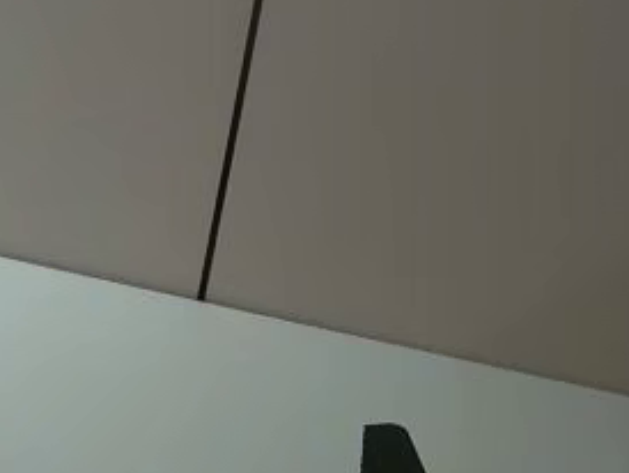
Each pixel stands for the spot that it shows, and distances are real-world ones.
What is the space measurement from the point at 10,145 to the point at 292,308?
0.19 meters

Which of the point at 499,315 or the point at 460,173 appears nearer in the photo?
the point at 460,173

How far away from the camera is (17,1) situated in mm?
446

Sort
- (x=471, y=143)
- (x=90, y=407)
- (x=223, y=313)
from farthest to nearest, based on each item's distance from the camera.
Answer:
1. (x=223, y=313)
2. (x=471, y=143)
3. (x=90, y=407)

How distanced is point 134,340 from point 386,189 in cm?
15.9

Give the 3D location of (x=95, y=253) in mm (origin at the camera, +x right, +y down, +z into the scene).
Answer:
(-129, 10, 523)

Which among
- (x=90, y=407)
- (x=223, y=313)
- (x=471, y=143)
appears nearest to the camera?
(x=90, y=407)

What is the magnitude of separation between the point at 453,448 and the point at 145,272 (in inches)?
7.65

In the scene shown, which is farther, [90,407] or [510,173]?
[510,173]

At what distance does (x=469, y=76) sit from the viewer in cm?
45.8

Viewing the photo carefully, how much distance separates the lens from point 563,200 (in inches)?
19.26

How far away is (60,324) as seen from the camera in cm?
48.8

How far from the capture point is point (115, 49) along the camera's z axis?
18.04 inches

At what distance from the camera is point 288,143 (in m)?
0.48

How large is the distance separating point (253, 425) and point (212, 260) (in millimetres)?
107

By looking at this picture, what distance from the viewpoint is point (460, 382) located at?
1.728ft

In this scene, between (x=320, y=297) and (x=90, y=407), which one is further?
(x=320, y=297)

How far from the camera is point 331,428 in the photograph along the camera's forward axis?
0.47 meters

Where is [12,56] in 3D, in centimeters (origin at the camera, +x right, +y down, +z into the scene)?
(-16.0, -9.6, 46.1)

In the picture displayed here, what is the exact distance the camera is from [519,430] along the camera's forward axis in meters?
0.51

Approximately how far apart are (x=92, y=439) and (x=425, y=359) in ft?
0.67

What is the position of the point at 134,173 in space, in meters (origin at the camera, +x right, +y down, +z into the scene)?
(-0.100, -0.035, 0.495)

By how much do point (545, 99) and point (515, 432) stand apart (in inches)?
6.89
